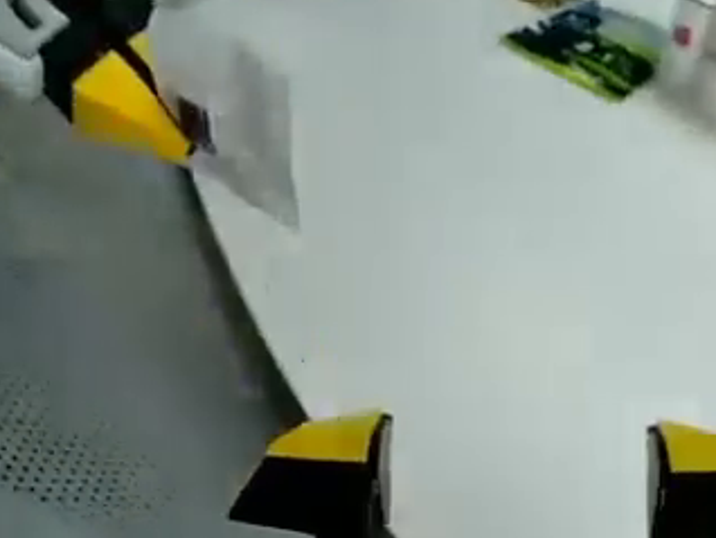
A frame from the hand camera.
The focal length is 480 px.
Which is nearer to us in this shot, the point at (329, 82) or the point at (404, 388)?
point at (404, 388)
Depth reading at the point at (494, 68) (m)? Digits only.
0.308
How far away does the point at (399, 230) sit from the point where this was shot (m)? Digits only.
0.235
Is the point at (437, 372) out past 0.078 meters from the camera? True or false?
true
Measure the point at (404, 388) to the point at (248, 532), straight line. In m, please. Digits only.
0.123
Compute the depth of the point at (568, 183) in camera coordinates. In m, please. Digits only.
0.238
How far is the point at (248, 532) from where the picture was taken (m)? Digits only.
0.072
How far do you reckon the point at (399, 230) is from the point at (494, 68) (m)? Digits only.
0.161
